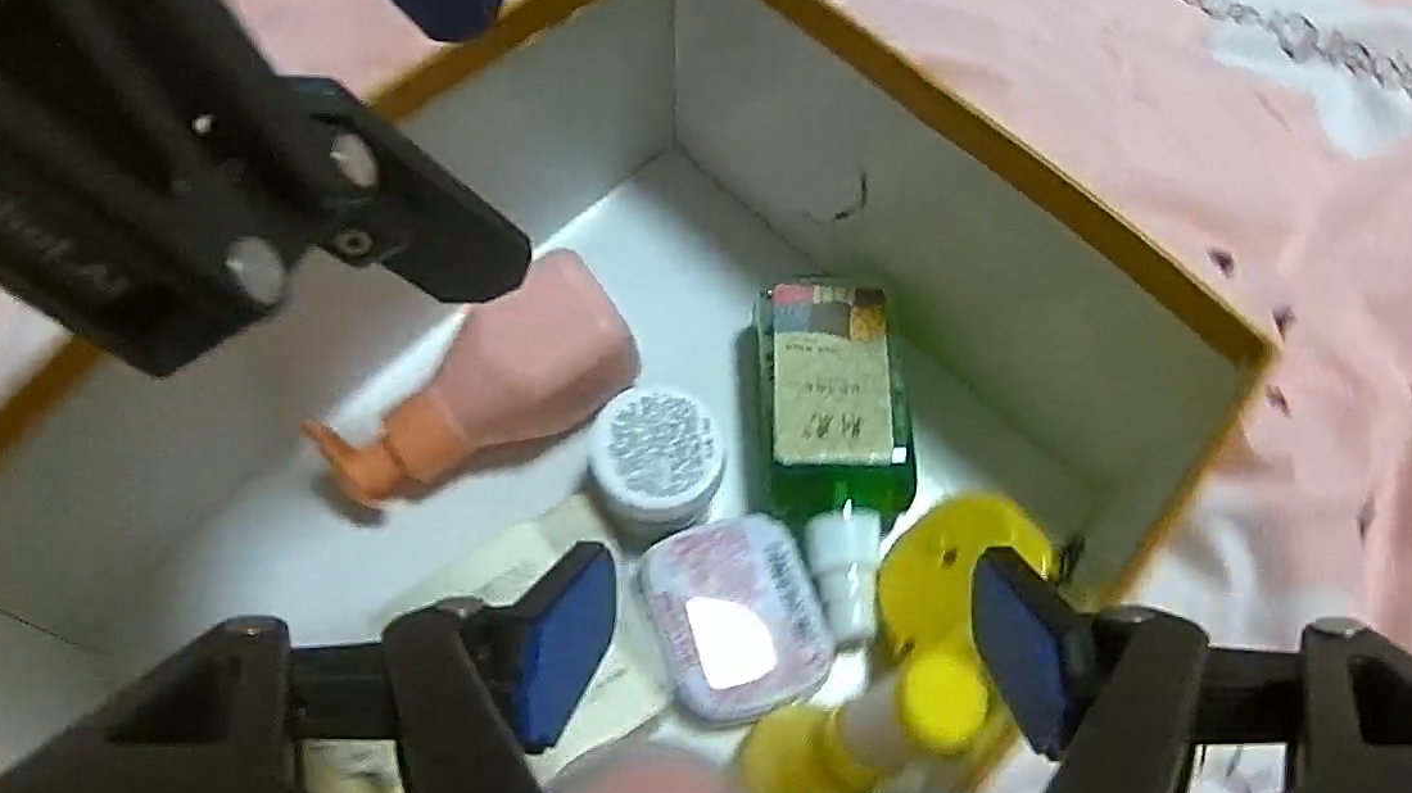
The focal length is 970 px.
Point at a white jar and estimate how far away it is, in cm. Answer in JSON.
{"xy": [659, 454], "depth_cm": 27.7}
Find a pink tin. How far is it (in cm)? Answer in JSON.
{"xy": [728, 617], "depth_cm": 27.3}
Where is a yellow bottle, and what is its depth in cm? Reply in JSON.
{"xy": [876, 730], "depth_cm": 21.2}
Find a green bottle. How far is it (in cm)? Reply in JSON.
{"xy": [831, 397], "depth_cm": 29.6}
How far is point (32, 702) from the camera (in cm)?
19.4
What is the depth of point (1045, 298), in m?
0.269
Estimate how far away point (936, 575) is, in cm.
27.3
